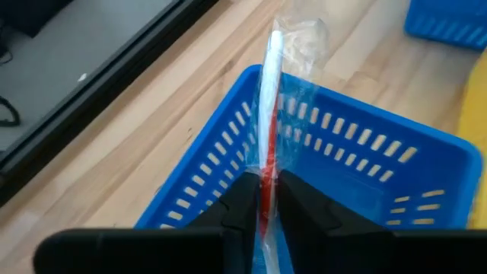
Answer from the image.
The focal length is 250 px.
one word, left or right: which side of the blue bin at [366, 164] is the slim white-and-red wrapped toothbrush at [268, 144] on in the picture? Left.
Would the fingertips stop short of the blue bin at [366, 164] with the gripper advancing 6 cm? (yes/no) No.
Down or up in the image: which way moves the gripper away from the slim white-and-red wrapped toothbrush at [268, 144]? Down.
